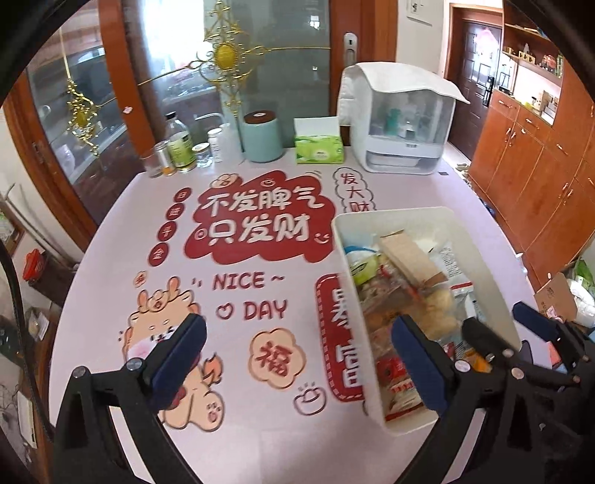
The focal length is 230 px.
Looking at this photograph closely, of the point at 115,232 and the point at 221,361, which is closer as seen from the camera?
the point at 221,361

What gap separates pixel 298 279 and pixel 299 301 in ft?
0.135

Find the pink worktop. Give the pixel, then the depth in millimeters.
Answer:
(282, 420), 244 millimeters

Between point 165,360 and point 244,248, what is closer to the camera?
point 165,360

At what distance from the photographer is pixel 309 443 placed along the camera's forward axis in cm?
22.2

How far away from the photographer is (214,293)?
0.369m

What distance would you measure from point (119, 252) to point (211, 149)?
0.397 metres

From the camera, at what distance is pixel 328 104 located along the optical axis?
593mm

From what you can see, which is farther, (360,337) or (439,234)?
(439,234)

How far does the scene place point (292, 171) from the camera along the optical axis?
578 mm

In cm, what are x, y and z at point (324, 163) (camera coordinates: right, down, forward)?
(7.8, -24.5, 59.6)

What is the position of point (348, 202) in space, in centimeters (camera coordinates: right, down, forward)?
(11.8, -11.0, 49.4)

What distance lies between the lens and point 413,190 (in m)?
0.521

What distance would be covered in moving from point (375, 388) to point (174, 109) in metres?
0.832

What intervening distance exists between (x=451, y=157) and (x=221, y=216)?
2.746 metres

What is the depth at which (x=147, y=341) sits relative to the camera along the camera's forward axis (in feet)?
1.023

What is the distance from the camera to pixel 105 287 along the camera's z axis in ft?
1.238

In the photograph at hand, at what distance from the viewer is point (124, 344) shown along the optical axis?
0.304 m
